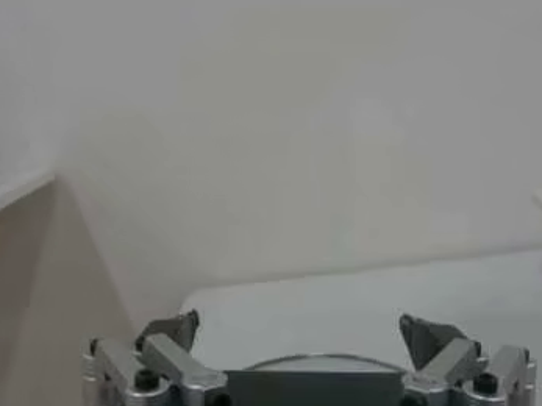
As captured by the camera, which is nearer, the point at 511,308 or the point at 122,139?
the point at 511,308

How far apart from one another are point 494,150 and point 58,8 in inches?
21.93

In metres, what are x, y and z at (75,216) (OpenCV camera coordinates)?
(-0.270, 0.018, 0.716)

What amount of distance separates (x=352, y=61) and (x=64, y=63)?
36.0cm

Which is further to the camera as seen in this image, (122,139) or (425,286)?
(122,139)

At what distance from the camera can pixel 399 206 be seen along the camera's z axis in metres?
0.641

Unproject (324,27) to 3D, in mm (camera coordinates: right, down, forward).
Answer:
(62, -203, 591)

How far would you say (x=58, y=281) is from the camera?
2.479 feet

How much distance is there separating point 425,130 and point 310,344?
28.5cm

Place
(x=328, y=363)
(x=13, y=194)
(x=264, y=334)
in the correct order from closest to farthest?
(x=328, y=363), (x=264, y=334), (x=13, y=194)

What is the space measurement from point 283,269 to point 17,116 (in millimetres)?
406

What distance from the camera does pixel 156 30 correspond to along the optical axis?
0.621 m

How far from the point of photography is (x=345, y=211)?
0.653 m

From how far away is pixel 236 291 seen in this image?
67.6 centimetres

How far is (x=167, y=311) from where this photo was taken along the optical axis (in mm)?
739

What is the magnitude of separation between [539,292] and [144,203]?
1.615 feet

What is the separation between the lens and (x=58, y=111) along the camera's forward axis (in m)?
0.673

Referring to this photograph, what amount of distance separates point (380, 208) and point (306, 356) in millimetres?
223

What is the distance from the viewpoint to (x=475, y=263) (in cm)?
62.7

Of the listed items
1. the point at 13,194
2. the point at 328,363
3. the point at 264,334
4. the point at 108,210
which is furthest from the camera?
the point at 108,210

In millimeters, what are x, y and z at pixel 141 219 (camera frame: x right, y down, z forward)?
(-176, 22, 701)

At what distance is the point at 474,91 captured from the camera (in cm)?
58.8

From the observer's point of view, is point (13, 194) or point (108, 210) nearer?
point (13, 194)
